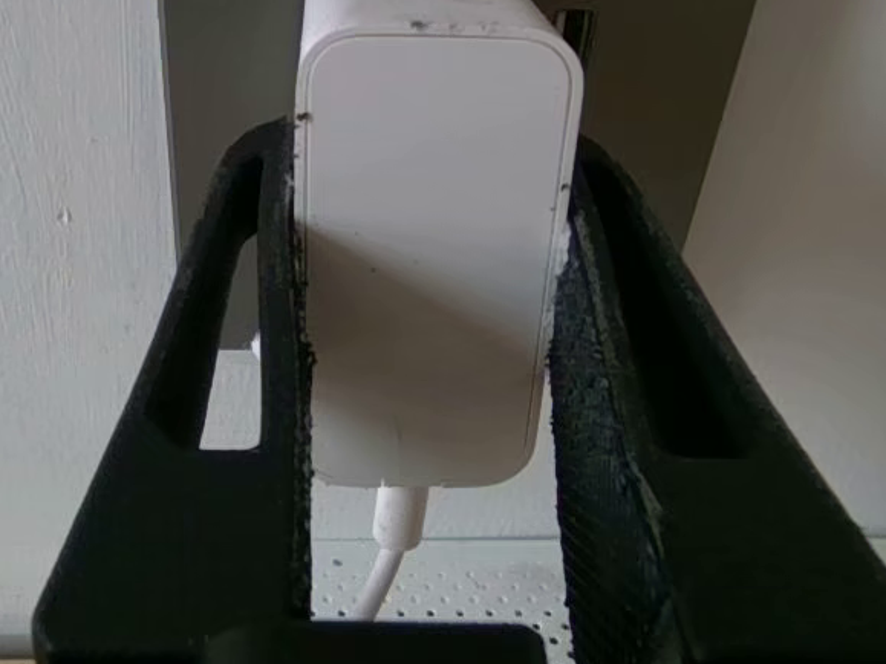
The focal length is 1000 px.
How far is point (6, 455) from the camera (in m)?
0.21
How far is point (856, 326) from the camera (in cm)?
19.6
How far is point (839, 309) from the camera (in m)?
0.19
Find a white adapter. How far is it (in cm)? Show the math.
Position in the image: (435, 65)
Edge pixels: (294, 213), (565, 219)
Apparent size = √((565 − 294)² + (219 − 213)²) = 271 px
Actual size ≈ 3.0 cm
Depth = focal length × actual size ÷ apparent size = 1000 × 3.0 ÷ 271 = 11.1 cm
